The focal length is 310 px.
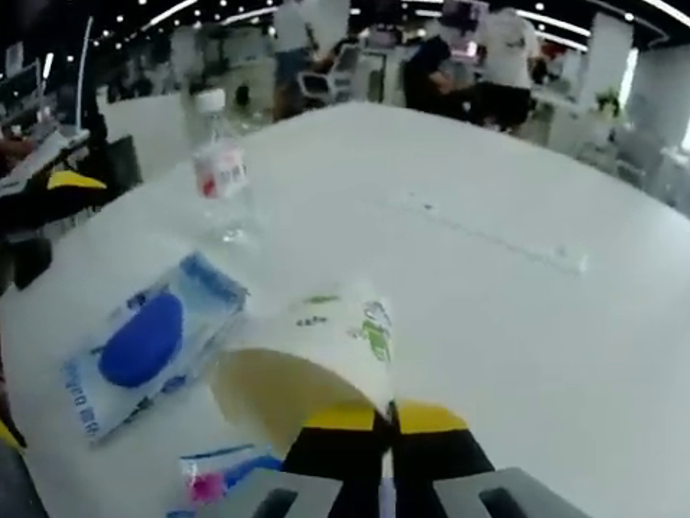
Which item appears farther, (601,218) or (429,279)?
(601,218)

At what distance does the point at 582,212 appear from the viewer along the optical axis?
1.384 ft

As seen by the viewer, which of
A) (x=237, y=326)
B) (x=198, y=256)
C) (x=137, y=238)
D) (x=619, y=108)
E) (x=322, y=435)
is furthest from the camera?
(x=619, y=108)

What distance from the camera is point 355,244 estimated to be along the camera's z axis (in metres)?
0.346

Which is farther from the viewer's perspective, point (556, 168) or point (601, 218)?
point (556, 168)

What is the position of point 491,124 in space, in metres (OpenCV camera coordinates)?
(1.145, -1.097, 2.092)

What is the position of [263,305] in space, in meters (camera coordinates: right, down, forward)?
(-0.076, 0.042, 0.277)

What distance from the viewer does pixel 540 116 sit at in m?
2.140

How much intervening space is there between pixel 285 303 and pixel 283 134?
52.5 centimetres

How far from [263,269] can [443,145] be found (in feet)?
1.683

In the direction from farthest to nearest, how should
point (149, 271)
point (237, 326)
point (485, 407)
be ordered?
point (149, 271) → point (237, 326) → point (485, 407)

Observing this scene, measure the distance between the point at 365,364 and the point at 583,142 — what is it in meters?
2.987

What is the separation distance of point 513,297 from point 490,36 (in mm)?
2446

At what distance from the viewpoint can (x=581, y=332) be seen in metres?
0.234

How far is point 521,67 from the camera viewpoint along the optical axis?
5.600ft

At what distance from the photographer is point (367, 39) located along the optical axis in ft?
8.845

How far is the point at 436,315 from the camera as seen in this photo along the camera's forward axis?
0.265 metres

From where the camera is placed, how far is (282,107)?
9.952ft

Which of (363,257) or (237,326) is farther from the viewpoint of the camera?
(363,257)

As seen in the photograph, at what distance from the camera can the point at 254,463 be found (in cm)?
16.0

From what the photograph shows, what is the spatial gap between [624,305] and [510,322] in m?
0.184

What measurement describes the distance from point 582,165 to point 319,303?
894 millimetres

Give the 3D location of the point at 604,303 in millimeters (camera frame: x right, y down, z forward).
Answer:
(299, 52, 260)
